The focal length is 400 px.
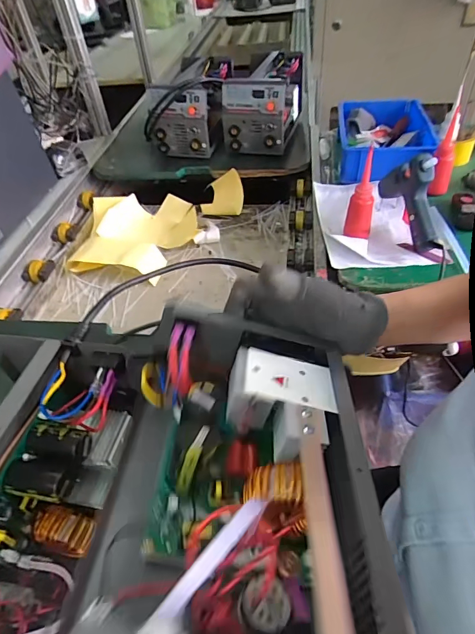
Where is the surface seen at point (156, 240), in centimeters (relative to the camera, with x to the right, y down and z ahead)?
(-19.1, -18.0, 94.4)

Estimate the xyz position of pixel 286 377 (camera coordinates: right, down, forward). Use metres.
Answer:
(0.040, 0.050, 0.329)

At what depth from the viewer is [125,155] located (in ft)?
3.93

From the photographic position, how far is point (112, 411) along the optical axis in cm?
42.8

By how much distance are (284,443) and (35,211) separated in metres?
0.93

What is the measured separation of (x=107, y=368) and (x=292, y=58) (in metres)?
1.07

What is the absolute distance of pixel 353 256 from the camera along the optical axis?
2.370 ft

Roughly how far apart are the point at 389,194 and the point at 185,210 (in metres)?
0.48

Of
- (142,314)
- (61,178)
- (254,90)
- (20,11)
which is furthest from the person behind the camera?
(20,11)

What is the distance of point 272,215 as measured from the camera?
1036mm

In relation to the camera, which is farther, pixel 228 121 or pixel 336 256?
pixel 228 121

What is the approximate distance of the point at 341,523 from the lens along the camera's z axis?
11.01 inches

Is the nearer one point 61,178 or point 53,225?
point 53,225

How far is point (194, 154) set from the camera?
109.7 centimetres

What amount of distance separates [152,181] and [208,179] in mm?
151

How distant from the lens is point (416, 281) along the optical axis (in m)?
0.67

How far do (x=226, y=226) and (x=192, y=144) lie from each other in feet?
0.83

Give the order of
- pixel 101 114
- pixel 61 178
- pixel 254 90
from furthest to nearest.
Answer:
pixel 101 114, pixel 61 178, pixel 254 90

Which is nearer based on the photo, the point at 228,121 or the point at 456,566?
the point at 456,566

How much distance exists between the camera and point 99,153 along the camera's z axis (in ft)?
3.94

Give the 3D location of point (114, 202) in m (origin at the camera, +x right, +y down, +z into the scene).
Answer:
(-0.317, -0.296, 1.032)

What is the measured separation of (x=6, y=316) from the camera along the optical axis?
76.6cm

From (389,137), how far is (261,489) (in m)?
1.00
